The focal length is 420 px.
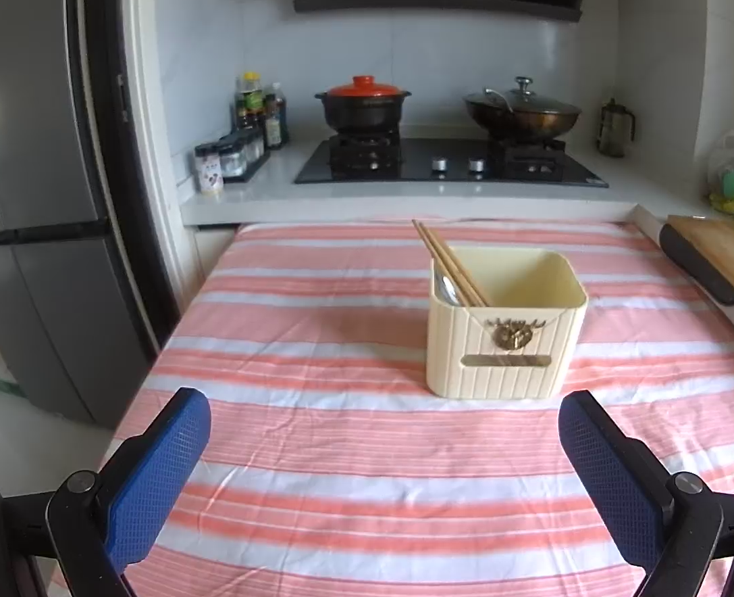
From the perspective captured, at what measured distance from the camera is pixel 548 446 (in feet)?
1.245

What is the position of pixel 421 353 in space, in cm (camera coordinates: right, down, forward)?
(6.7, 6.8, 51.2)

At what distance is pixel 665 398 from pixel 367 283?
46.2 cm

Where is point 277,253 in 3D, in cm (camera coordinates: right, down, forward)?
(-16.3, -8.0, 74.4)

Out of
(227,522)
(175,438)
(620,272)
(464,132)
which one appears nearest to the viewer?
(175,438)

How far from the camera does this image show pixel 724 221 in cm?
65.5

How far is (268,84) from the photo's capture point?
120.5 centimetres

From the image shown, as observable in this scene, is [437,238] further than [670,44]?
No

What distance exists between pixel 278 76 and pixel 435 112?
1.731 feet

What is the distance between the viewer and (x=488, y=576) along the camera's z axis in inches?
10.85

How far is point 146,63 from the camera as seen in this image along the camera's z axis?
0.630 m

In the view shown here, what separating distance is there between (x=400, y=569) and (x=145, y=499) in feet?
0.945

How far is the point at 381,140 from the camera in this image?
1014 millimetres

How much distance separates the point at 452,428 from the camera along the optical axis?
413 millimetres

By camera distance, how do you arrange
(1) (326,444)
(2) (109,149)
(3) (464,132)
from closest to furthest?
(1) (326,444) < (2) (109,149) < (3) (464,132)

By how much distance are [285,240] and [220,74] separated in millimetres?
601

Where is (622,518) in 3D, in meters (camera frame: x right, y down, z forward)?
(0.055, 0.050, 0.070)

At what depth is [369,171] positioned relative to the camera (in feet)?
3.146

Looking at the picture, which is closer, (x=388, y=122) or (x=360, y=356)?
(x=360, y=356)

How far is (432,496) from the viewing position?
34.8cm

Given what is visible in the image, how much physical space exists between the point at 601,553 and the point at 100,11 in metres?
1.094

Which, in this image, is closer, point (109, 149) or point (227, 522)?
point (227, 522)

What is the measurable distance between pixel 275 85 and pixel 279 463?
45.84 inches
